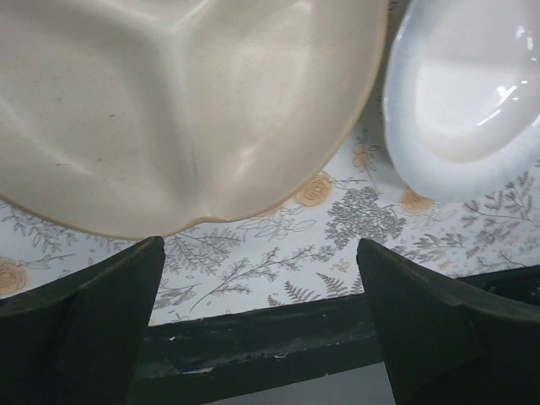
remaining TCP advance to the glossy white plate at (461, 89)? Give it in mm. 133 mm
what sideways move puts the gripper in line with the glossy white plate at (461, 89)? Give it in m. right: 0.143 m
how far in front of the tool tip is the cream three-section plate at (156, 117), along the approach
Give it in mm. 58 mm
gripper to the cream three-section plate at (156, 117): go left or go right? left
